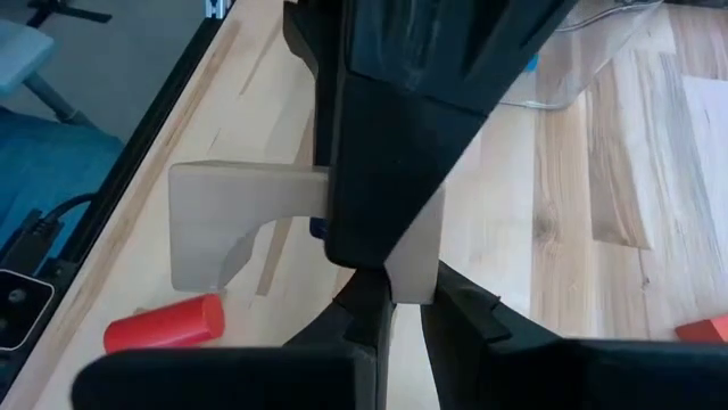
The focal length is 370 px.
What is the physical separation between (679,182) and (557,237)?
0.377 ft

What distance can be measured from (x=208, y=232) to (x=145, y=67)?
1.744 metres

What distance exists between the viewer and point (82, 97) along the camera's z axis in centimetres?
140.0

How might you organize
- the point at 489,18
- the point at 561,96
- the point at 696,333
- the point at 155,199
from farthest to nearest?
the point at 561,96 → the point at 155,199 → the point at 696,333 → the point at 489,18

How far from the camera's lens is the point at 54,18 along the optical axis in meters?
1.628

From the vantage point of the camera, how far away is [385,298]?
0.078 meters

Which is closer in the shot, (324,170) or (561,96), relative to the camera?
(324,170)

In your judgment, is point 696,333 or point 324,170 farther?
point 696,333

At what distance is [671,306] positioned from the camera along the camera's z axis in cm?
24.6

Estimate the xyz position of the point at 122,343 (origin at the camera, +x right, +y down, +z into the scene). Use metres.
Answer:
(-0.147, 0.081, 0.217)

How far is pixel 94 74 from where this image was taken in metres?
1.461

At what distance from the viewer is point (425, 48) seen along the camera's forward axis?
0.068 m

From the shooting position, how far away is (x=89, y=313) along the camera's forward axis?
9.92 inches

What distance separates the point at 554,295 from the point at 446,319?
20.9 centimetres

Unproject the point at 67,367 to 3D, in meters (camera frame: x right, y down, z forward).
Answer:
(-0.195, 0.103, 0.237)

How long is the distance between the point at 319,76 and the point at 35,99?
1599mm

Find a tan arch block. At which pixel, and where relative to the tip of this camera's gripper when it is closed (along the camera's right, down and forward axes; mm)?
[246,222], offset (-38, -15, -26)

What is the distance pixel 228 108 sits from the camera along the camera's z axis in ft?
1.089
